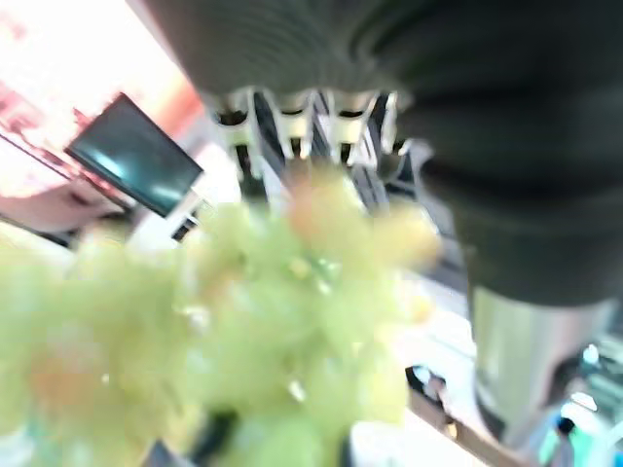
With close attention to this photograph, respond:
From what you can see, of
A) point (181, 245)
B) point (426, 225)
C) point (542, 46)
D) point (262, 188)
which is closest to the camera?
point (542, 46)

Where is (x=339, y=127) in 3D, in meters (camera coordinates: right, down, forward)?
(0.009, -0.053, 0.128)

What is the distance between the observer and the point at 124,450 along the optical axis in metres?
0.083

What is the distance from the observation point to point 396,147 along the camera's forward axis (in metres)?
0.138

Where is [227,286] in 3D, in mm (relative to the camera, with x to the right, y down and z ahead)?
(-26, 10, 87)

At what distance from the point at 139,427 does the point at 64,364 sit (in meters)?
0.029

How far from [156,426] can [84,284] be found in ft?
0.156

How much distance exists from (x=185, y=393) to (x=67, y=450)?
3.4cm

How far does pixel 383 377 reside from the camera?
3.24 inches

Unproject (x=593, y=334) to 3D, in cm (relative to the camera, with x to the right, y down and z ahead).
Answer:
(6.1, 1.8, 6.6)

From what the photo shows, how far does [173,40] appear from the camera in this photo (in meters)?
0.064

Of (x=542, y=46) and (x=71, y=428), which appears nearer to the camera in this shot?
(x=542, y=46)

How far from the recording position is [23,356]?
0.271 ft

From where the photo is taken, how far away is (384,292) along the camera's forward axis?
90 mm

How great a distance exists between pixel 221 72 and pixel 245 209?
3.8cm

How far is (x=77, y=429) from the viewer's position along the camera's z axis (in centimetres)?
8.2

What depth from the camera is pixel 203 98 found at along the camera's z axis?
0.092 metres

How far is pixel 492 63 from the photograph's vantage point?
38 mm

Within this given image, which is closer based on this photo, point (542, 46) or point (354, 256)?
point (542, 46)

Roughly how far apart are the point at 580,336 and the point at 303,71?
0.300 feet

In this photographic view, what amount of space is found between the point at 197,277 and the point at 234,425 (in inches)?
1.64

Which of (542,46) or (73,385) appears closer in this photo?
(542,46)

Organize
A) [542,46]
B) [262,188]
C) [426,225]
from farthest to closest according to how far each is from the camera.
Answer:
[262,188] → [426,225] → [542,46]
